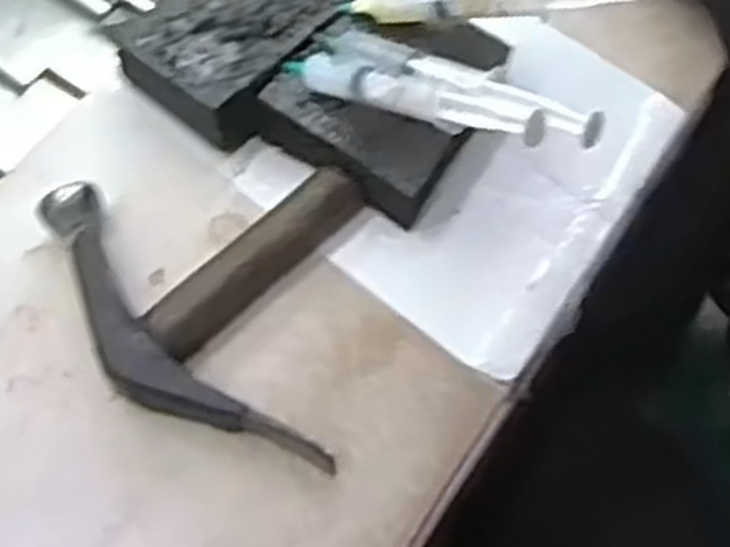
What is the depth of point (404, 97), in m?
0.453
